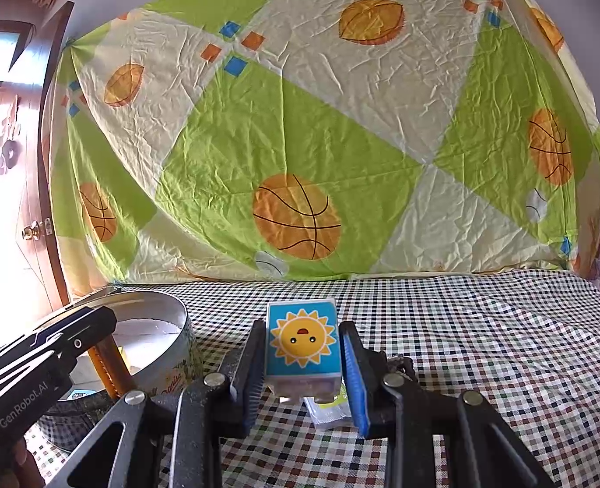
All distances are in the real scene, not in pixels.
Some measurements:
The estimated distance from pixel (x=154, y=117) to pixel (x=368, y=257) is 52.3 centimeters.
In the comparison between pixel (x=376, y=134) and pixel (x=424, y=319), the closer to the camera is pixel (x=424, y=319).
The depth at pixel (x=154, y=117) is 46.7 centimeters.
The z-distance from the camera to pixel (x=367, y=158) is 42.8 centimeters.
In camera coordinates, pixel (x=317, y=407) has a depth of 18.1 centimeters.
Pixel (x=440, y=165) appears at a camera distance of 40.8 centimeters.
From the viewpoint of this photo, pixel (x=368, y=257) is 47.5 centimeters away.
